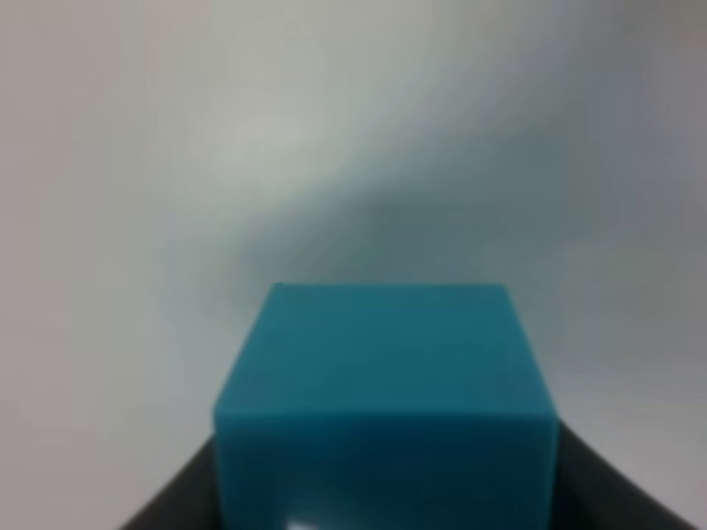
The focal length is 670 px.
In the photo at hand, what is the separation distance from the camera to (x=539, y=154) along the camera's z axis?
159mm

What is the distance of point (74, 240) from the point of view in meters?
0.17

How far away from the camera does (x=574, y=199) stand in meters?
0.16

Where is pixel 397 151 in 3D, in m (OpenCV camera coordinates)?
(0.010, -0.027, 0.160)

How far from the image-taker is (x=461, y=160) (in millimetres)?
161

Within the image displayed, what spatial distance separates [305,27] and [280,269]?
0.192 feet

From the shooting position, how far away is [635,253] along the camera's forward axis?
0.535ft

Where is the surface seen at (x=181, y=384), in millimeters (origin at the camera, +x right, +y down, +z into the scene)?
(-46, 32, 180)

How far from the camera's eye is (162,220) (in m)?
0.17

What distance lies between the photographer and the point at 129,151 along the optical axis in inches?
6.41

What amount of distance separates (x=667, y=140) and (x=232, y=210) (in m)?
0.10

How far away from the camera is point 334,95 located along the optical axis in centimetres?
15.5

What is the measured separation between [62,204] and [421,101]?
91 mm

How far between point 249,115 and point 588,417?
11.4cm
